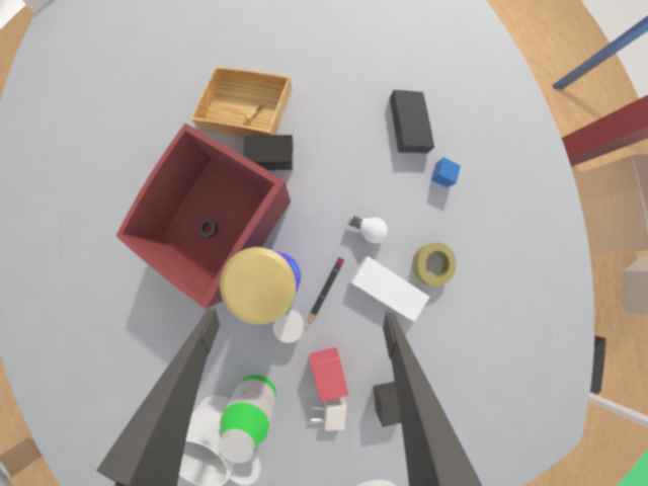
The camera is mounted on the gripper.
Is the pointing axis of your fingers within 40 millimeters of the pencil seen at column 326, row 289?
no
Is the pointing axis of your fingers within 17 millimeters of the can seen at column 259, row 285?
no
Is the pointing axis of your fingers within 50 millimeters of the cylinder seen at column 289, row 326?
no
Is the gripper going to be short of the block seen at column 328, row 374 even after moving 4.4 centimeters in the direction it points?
yes
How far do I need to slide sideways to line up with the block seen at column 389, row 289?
8.4 centimeters right to line up with the block seen at column 389, row 289.
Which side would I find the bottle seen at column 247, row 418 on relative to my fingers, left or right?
The bottle seen at column 247, row 418? left.
